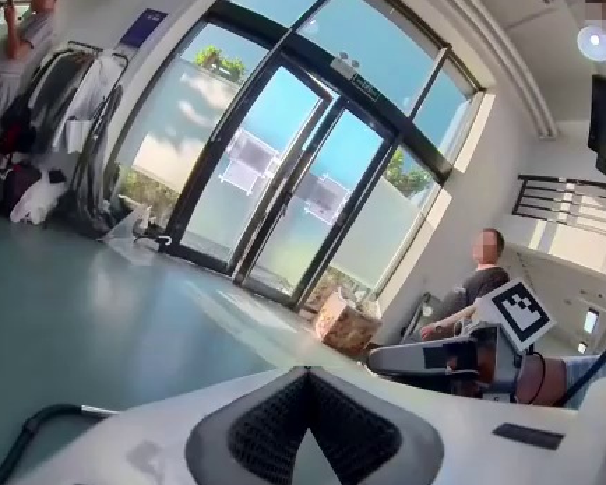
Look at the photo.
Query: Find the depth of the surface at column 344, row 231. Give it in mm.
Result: 2337
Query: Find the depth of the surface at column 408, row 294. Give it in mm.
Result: 2376
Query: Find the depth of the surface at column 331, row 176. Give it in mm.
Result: 2235
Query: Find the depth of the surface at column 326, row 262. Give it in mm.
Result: 2363
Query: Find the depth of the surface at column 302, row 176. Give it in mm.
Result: 2152
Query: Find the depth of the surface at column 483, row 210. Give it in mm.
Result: 2296
